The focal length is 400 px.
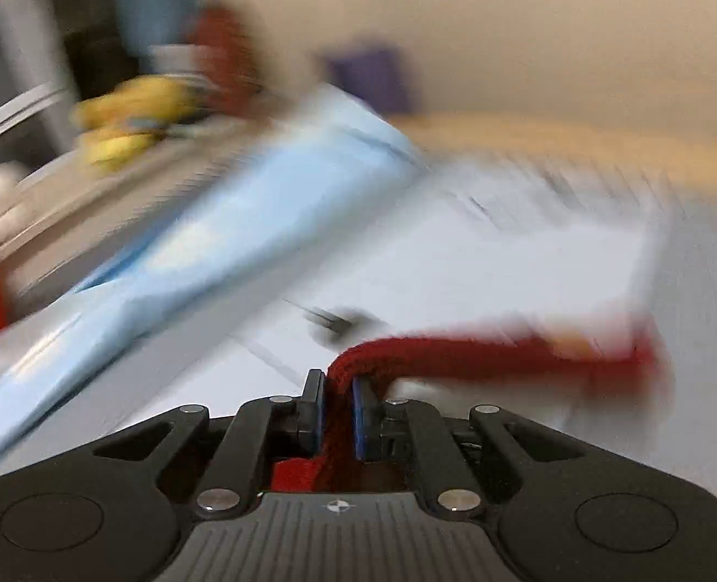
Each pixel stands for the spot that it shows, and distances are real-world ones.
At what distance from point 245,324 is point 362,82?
33.04 inches

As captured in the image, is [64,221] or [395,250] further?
[64,221]

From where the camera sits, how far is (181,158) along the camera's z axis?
3.393 feet

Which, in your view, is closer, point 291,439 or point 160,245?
point 291,439

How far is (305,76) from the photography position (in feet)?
3.809

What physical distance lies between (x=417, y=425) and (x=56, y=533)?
0.244ft

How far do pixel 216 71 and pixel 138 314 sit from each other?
0.948m

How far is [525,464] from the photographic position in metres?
0.066

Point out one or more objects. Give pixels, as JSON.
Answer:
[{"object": "red knit sleeve", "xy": [453, 356]}]

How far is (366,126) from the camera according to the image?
655mm

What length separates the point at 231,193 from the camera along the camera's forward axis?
2.100 ft

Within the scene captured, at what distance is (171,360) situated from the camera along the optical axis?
0.405 metres

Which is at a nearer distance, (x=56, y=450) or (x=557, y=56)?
(x=56, y=450)

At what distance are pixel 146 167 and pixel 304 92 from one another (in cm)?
54.4

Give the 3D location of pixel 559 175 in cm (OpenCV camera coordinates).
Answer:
(26.9, -15.2, 48.7)

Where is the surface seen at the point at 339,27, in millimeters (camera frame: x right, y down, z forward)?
(-49, -833, 1109)

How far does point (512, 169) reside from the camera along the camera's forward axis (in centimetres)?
54.0

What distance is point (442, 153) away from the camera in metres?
0.651
